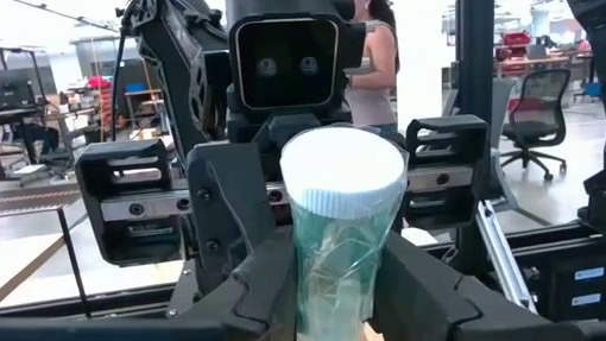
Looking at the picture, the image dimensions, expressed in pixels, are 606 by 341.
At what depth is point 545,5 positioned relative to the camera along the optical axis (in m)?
4.28

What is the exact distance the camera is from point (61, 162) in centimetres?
500.9

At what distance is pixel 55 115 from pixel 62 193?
1.39m

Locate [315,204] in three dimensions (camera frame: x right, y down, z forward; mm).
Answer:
(3, 8, 83)

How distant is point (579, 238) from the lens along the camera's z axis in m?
0.59

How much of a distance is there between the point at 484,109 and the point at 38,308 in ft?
2.17

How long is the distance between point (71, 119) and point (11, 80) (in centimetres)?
77.6

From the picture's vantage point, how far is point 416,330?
0.07m

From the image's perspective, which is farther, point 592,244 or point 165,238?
point 592,244

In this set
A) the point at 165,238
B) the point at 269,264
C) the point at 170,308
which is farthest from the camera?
the point at 170,308

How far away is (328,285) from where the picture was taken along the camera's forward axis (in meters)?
0.10

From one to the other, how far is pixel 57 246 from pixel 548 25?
17.122 feet

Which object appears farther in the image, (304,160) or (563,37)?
(563,37)

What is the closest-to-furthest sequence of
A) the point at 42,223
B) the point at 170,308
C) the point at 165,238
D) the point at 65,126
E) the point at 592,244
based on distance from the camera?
the point at 165,238
the point at 170,308
the point at 592,244
the point at 42,223
the point at 65,126

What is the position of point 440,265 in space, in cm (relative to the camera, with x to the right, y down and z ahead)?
(2.8, 2.0, 7.9)

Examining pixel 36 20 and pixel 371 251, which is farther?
pixel 36 20

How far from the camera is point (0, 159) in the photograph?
483.6 cm

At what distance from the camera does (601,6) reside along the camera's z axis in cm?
53.1

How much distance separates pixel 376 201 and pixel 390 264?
1.5 centimetres

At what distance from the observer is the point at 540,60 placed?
4.29m

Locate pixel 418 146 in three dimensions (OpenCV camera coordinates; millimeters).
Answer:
(57, -11, 188)

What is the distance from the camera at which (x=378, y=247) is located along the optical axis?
0.09 m

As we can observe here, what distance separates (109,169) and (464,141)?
0.17 metres
